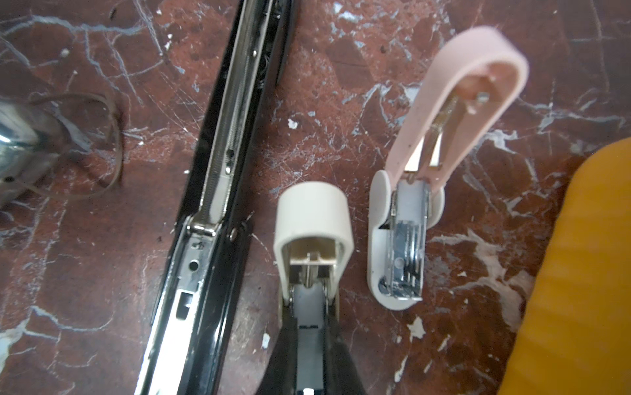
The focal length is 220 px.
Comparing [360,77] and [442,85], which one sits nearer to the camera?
[442,85]

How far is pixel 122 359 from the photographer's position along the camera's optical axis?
0.388 feet

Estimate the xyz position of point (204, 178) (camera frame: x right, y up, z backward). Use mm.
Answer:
(-47, 9, -102)

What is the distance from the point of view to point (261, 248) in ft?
0.406

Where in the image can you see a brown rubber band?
[103,144]

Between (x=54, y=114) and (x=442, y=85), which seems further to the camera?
(x=54, y=114)

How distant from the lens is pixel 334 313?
9.6 centimetres

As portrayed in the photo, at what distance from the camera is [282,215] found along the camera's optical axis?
62 mm

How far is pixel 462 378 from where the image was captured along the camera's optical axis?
12.1 cm

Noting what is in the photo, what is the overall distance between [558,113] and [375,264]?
14.0cm

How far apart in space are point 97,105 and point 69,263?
84mm

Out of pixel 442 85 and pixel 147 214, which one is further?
pixel 147 214

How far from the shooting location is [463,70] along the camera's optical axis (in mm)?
61

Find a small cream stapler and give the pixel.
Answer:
[312, 218]

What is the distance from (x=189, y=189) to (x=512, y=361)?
17.9 cm

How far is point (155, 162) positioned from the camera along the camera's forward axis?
0.126 metres

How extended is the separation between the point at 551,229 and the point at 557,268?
0.091ft

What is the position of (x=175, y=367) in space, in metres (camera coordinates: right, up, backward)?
(-0.054, -0.065, -0.091)

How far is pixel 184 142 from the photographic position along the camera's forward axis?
12.7 cm
